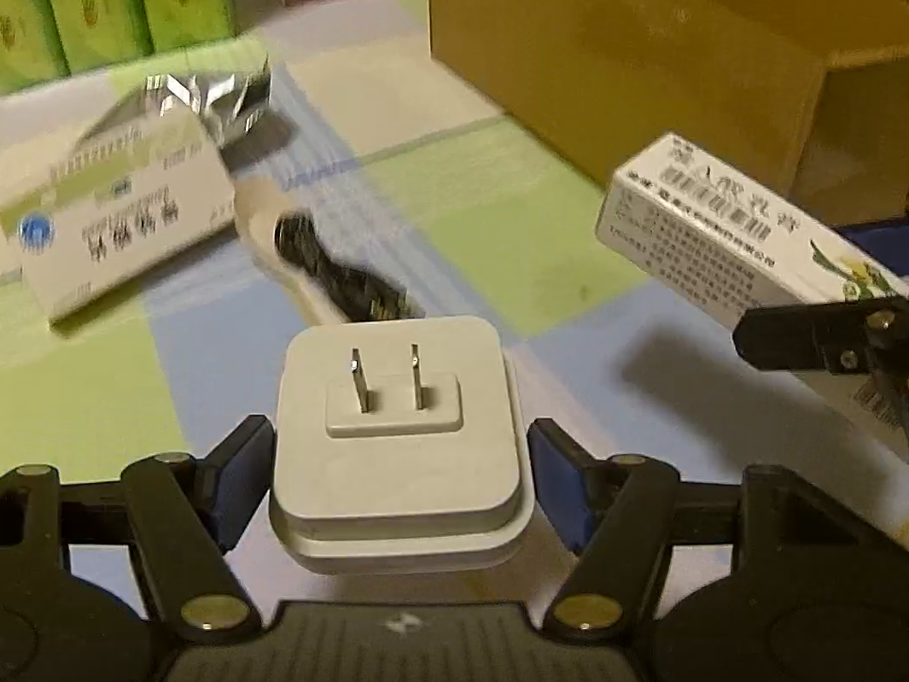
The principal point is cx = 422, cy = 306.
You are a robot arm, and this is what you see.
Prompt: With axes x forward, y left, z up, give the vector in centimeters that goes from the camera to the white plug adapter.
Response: (12.4, 0.0, -3.7)

